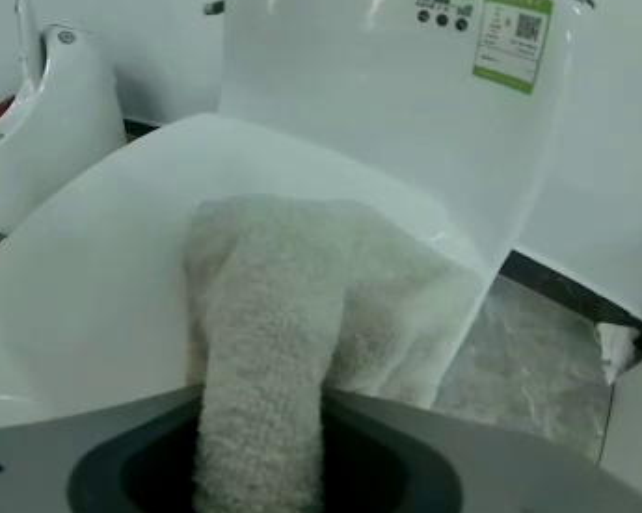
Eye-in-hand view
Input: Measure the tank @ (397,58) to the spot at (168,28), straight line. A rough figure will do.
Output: 33 inches
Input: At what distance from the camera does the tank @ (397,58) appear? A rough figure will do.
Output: 8 inches
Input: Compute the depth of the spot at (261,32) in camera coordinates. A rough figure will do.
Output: 10 inches
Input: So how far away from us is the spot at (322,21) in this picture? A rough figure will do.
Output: 9 inches
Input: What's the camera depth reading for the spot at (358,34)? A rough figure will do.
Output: 9 inches
